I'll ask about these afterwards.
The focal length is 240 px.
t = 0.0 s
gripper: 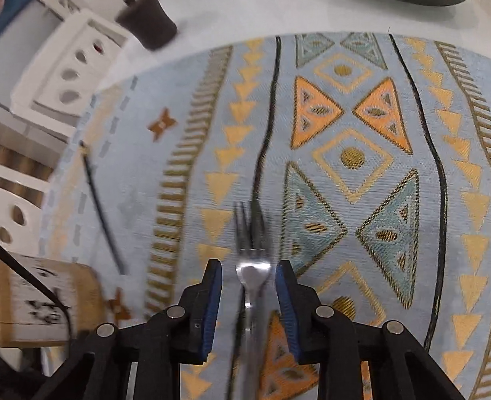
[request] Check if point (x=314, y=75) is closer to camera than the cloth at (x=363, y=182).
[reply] No
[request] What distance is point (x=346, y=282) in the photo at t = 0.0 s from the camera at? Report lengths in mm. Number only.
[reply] 125
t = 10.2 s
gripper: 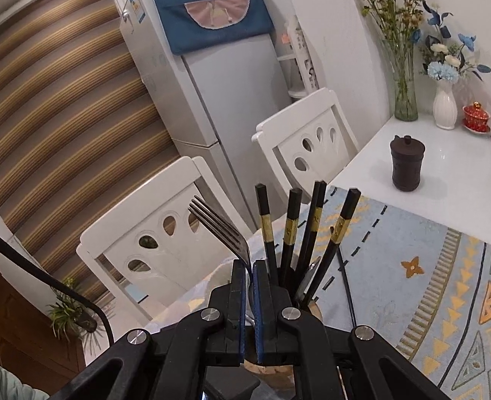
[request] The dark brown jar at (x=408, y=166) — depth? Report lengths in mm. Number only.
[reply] 373
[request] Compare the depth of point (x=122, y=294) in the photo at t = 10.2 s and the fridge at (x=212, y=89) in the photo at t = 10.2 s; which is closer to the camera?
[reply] point (x=122, y=294) in the photo at t = 10.2 s
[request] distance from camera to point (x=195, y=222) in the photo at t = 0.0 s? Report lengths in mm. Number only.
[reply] 174
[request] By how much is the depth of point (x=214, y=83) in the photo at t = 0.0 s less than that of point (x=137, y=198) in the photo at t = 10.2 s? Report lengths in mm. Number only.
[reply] 230
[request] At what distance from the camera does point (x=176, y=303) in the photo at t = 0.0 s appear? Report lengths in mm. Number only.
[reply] 160
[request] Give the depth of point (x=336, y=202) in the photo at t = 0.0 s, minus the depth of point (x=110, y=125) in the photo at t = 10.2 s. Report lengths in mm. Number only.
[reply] -1056
